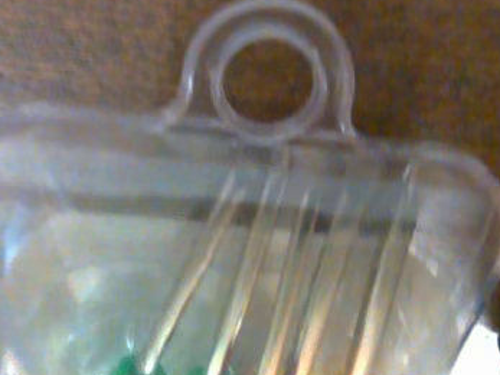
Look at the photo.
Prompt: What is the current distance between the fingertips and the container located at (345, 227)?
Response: 2.6 centimetres.

